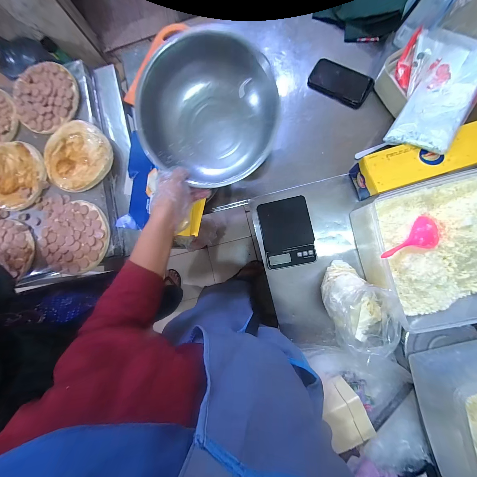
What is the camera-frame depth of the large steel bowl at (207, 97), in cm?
40.0
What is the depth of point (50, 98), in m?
0.562
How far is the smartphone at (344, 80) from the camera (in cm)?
58.4
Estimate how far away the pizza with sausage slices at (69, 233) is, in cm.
54.9
